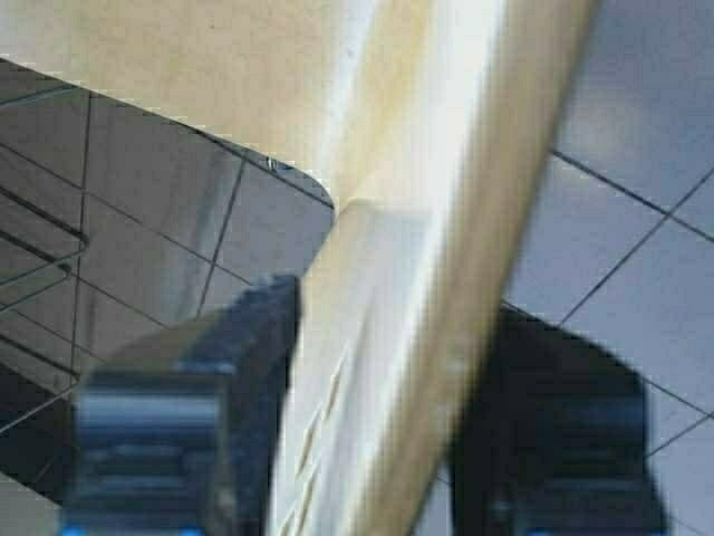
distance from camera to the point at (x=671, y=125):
0.81 m.
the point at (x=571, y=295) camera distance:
1.02 m.
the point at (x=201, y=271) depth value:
1.22 m.
